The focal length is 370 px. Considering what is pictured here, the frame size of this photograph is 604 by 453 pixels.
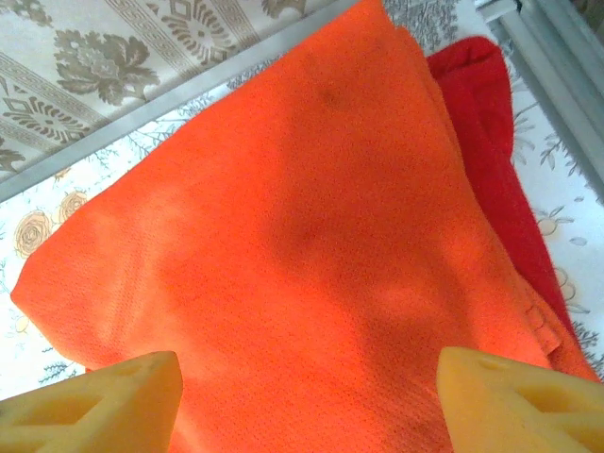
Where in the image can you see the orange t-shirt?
(284, 236)

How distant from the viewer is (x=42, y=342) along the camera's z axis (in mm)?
251

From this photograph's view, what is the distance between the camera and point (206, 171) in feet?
0.480

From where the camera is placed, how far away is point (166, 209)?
0.483 ft

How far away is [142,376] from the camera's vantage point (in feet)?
0.250

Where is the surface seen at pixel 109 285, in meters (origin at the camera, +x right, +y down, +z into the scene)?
(-0.078, 0.024, 0.146)

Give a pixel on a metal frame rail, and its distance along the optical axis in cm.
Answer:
(552, 66), 19.1 cm

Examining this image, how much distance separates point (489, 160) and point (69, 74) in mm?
272

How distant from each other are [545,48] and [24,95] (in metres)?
0.334

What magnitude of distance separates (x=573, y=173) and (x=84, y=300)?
0.225 meters

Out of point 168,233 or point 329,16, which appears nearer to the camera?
point 168,233

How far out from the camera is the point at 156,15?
233 mm

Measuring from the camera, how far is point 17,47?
8.88 inches

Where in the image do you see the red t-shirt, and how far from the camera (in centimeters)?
[495,142], 16.4 centimeters

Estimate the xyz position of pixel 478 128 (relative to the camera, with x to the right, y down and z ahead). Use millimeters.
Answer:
(75, -42, 158)

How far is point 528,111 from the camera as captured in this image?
18.7 centimetres

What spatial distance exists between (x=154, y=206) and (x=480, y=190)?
0.135 m

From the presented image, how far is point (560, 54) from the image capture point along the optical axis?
0.192 m

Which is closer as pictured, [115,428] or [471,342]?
[115,428]

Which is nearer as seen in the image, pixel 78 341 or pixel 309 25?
pixel 78 341
